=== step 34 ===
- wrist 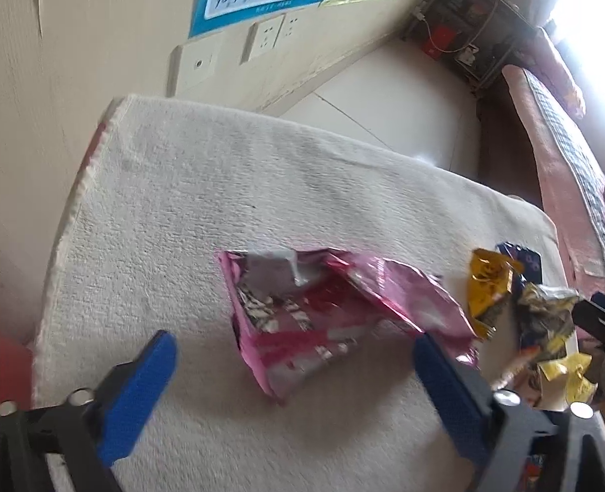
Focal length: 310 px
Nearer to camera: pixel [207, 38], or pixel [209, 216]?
pixel [209, 216]
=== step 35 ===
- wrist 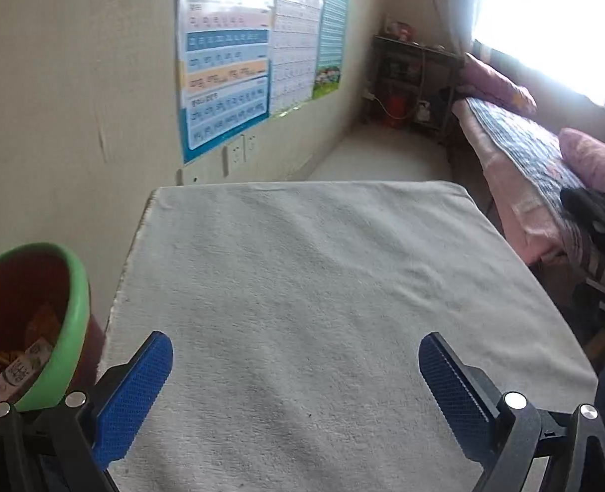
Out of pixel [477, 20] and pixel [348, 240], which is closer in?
pixel [348, 240]
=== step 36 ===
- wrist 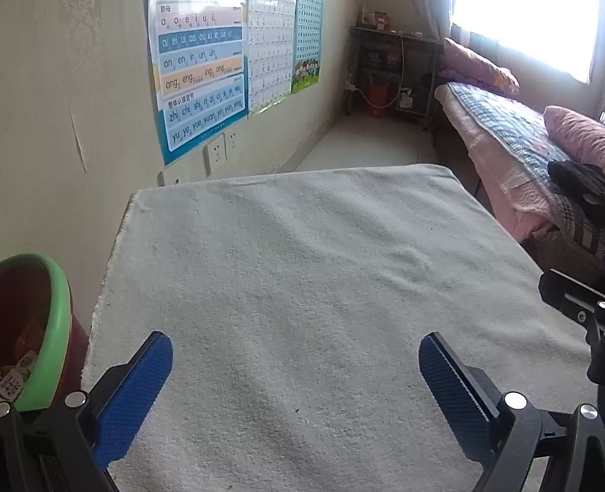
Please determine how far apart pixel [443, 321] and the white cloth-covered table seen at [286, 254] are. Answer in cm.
17.8
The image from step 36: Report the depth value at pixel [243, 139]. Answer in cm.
92.4
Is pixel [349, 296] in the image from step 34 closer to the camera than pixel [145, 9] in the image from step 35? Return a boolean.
true
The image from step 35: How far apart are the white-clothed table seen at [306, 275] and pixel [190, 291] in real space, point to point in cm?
12.4
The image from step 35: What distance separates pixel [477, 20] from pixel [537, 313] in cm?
267.6
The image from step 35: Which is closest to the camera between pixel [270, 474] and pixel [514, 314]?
pixel [270, 474]
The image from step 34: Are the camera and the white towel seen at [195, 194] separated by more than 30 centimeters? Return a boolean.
false
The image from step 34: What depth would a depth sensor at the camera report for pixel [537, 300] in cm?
20.3
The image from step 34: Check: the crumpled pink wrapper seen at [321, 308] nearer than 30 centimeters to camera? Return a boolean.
true
